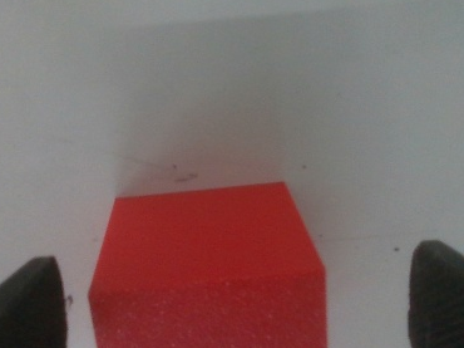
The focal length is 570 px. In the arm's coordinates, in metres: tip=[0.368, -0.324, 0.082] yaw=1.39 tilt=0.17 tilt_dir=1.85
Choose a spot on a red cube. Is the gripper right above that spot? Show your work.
Red cube: at (208, 287)
Spot straight below the gripper: (241, 292)
Offset right in the picture ≈ -0.006 m
Offset up in the picture ≈ 0.002 m
Picture right, in the arm's axes = (cos(yaw), sin(yaw)) = (cos(1.39), sin(1.39)) = (0.180, 0.984)
Picture up, in the arm's axes = (-sin(yaw), cos(yaw)) = (-0.984, 0.180)
Move = offset right × picture right + offset up × picture up = -0.006 × (0.180, 0.984) + 0.002 × (-0.984, 0.180) = (-0.003, -0.006) m
Goal = tip + move = (0.368, -0.324) + (-0.003, -0.006) = (0.365, -0.330) m
Length of the move = √((-0.003)² + (-0.006)²) = 0.007 m
Lined up (within 0.02 m)? 0.007 < 0.02, so yes
